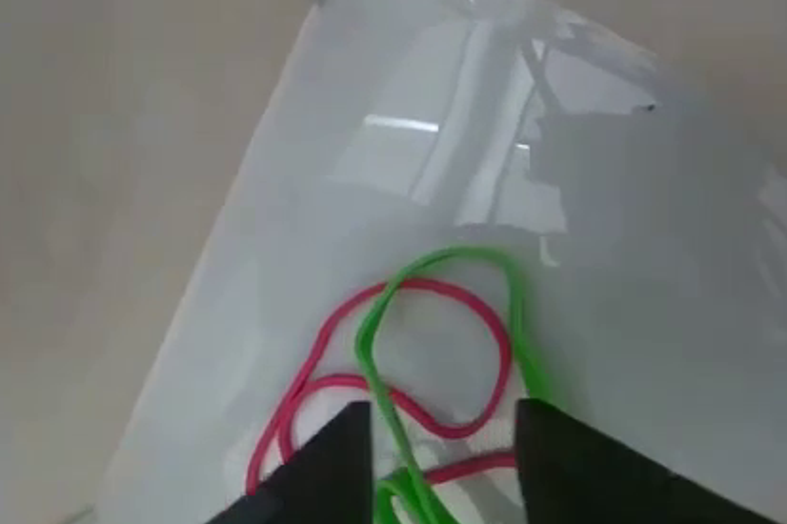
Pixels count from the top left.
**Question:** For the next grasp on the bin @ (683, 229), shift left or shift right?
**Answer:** From what I can see, right.

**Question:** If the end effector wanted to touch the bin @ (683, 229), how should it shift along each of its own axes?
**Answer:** The gripper should go 44 mm right, 31 mm up and 12 mm forward.

